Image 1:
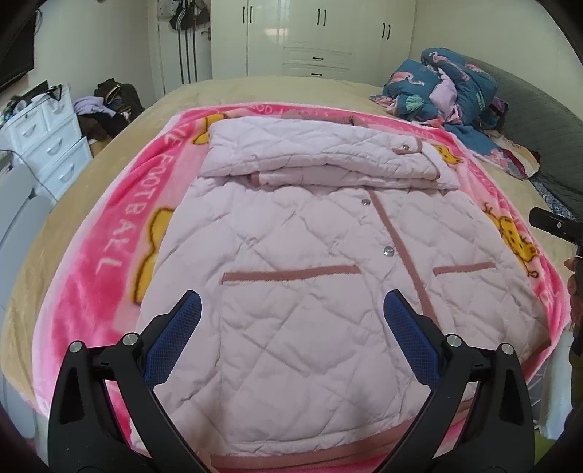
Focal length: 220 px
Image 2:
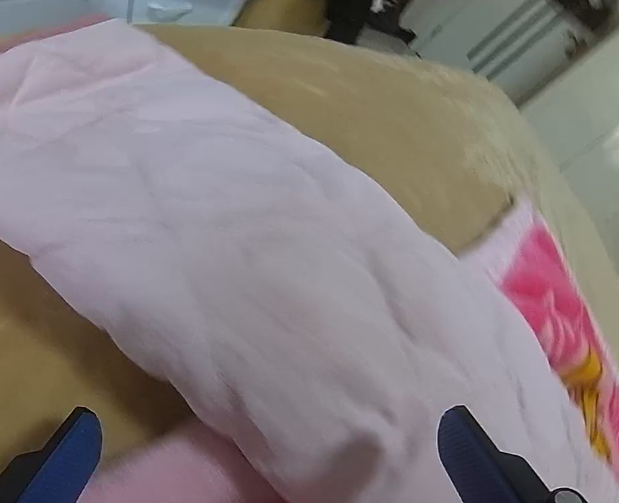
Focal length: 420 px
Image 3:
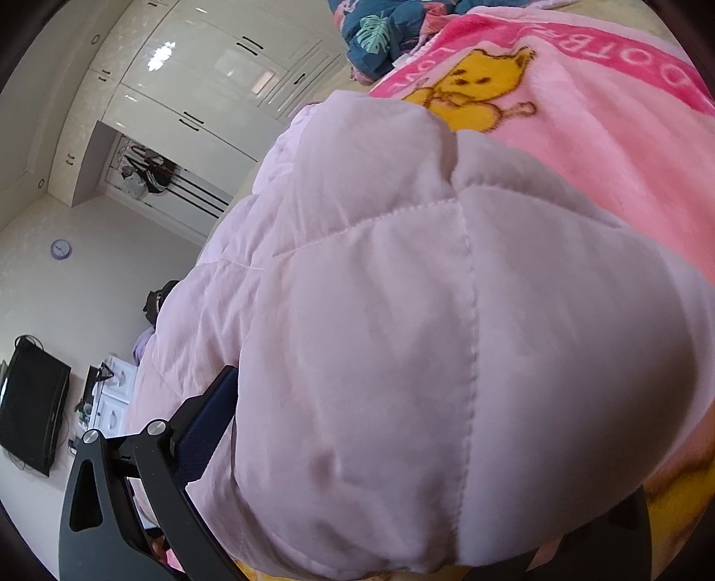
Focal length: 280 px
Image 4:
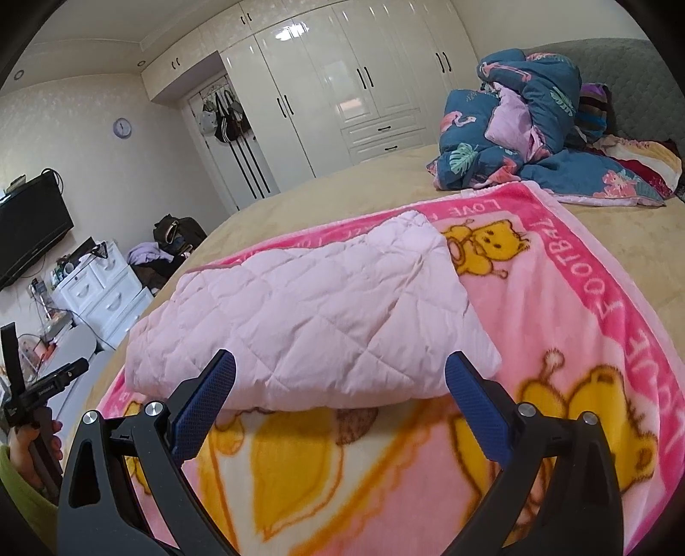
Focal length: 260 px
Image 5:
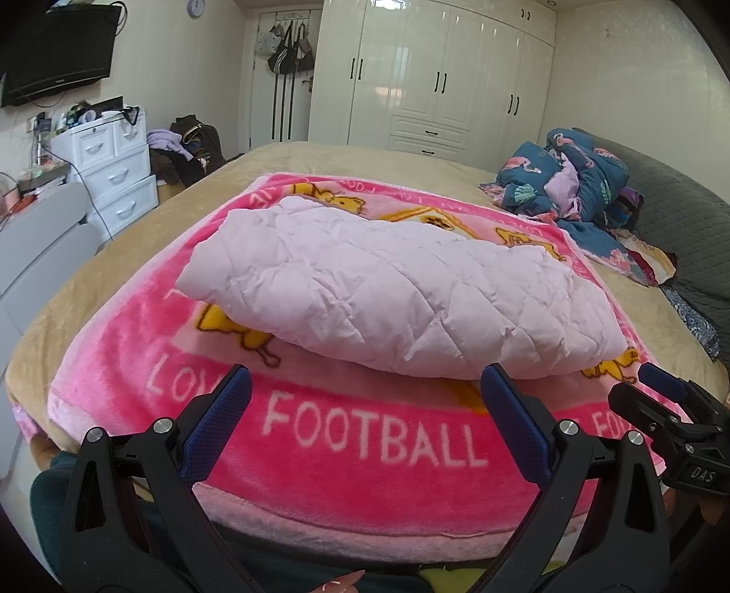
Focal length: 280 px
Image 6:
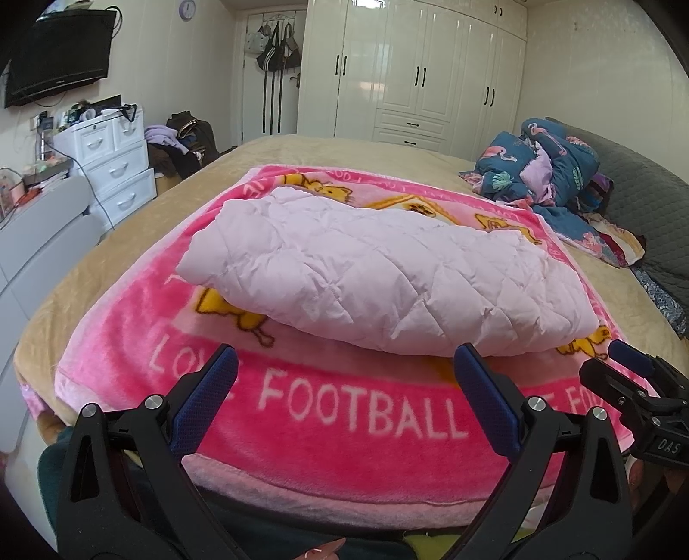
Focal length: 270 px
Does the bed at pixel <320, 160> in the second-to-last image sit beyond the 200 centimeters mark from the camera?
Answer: No
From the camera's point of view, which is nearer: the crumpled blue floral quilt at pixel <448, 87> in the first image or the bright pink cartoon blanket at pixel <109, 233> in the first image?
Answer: Comparing how far the crumpled blue floral quilt at pixel <448, 87> in the first image and the bright pink cartoon blanket at pixel <109, 233> in the first image are from the camera, the nearer is the bright pink cartoon blanket.
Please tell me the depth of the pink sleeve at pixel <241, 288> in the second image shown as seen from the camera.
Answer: The image puts the pink sleeve at pixel <241, 288> in the second image shown at a depth of 12.4 centimeters.
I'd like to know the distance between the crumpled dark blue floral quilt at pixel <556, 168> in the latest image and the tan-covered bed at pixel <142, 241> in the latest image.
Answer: Between the crumpled dark blue floral quilt at pixel <556, 168> in the latest image and the tan-covered bed at pixel <142, 241> in the latest image, the distance is 156.1 centimeters.
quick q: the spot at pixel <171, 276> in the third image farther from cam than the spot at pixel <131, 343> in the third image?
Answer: Yes
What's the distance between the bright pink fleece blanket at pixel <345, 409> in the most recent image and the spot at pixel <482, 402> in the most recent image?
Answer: As the crow flies, the bright pink fleece blanket at pixel <345, 409> in the most recent image to the spot at pixel <482, 402> in the most recent image is 19.8 centimeters.
